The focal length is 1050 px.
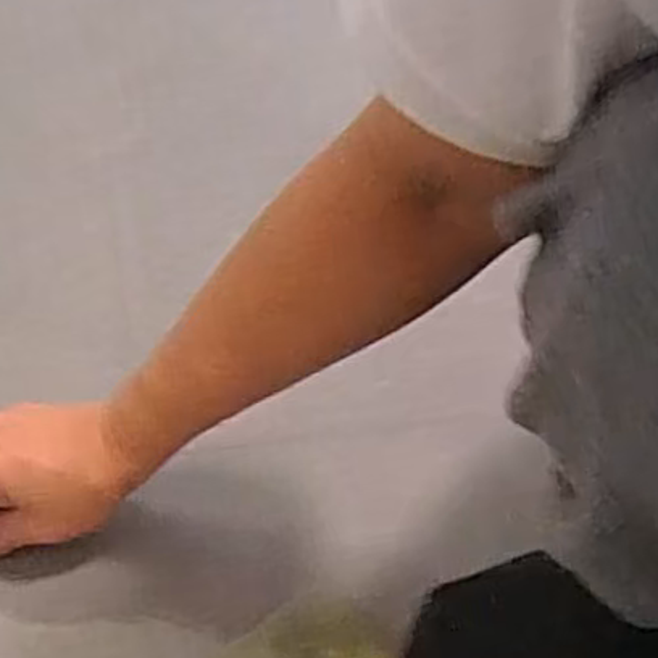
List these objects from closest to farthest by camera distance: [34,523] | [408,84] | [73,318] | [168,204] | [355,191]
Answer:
[408,84] < [355,191] < [34,523] < [73,318] < [168,204]

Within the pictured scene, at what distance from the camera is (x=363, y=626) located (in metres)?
0.473

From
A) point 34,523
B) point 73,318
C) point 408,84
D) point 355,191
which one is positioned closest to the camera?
point 408,84

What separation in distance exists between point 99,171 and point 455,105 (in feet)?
1.507

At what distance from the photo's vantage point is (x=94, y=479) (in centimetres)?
45.9

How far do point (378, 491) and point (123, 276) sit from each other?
21.9cm

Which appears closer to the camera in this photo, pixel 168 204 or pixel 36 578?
pixel 36 578

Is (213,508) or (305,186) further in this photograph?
(213,508)

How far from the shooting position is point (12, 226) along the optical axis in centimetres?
64.6

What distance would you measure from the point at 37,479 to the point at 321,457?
15.8cm

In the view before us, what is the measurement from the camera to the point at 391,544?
513 millimetres

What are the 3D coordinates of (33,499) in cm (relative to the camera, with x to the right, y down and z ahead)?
(-13.3, 7.6, 45.9)

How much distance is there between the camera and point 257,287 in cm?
41.7

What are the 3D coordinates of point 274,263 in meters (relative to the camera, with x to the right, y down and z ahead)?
(-0.021, -0.024, 0.412)

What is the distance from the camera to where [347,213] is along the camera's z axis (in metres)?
0.399

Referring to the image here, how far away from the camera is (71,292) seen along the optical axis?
63.1 cm

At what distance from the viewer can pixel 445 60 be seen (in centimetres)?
26.3

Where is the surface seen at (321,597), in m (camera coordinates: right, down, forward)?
(-0.003, 0.127, 0.486)

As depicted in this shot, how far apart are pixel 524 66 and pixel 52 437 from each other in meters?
0.292

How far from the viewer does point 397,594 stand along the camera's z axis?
489mm

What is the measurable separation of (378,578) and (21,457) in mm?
178

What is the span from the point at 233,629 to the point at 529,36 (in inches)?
12.41
